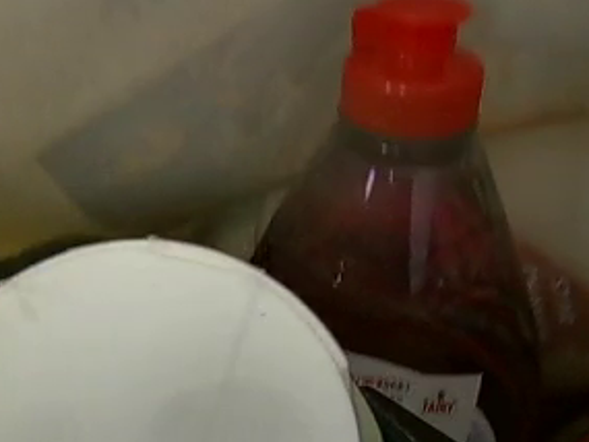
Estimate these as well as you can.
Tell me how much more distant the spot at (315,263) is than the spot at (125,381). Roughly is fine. 109 millimetres
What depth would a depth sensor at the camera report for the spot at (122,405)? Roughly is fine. 92 millimetres
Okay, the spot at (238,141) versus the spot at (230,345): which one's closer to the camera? The spot at (230,345)
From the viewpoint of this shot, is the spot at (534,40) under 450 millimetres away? Yes
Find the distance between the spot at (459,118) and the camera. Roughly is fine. 193 millimetres
